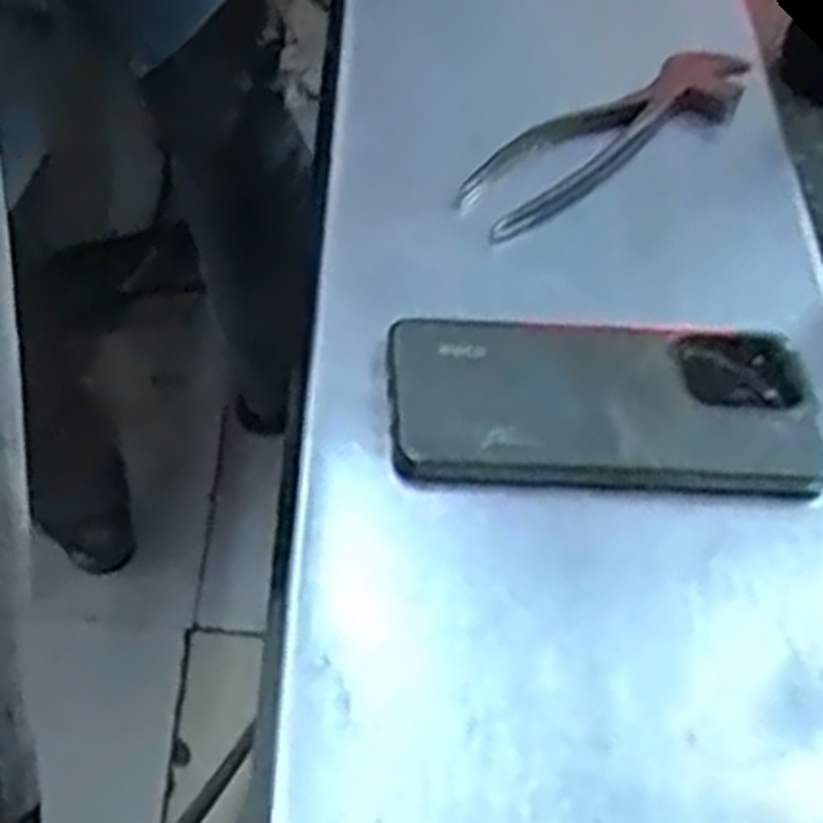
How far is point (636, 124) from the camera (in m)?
0.605
